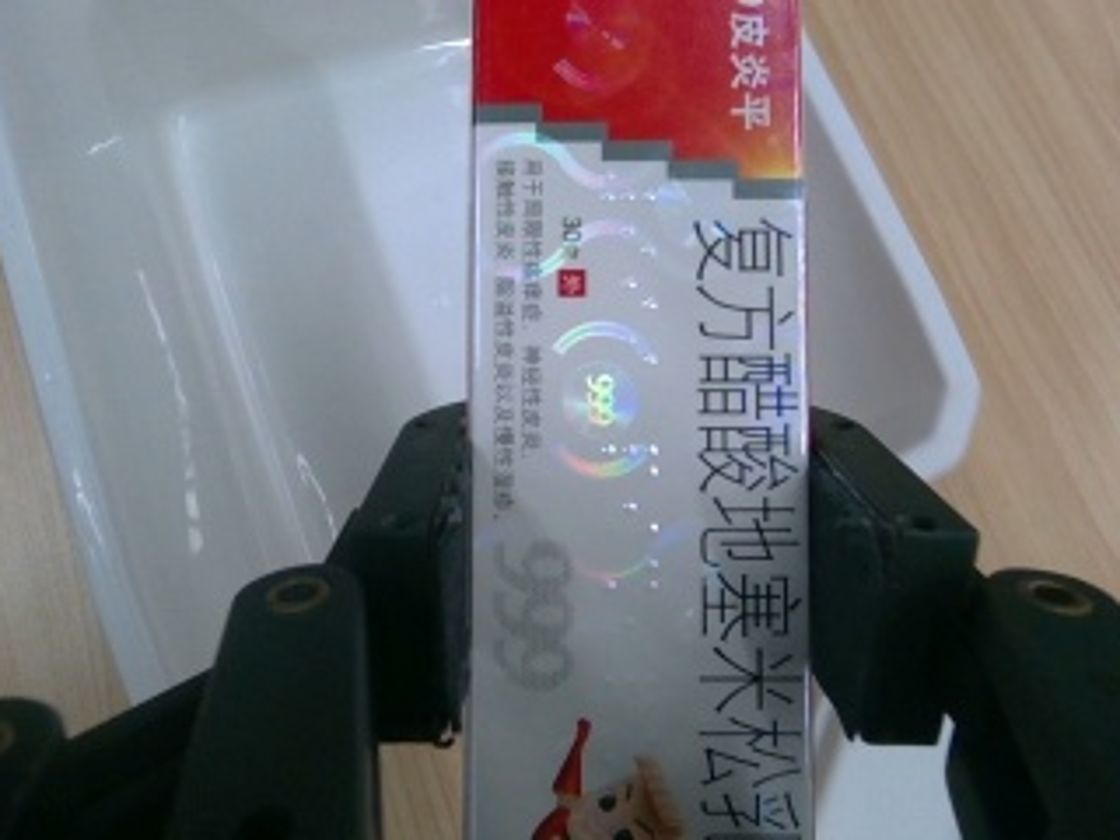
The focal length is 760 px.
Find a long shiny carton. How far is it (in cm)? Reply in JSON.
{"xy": [635, 421], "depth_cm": 8.6}
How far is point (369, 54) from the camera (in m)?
0.30
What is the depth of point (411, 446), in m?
0.09
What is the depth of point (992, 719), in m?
0.06
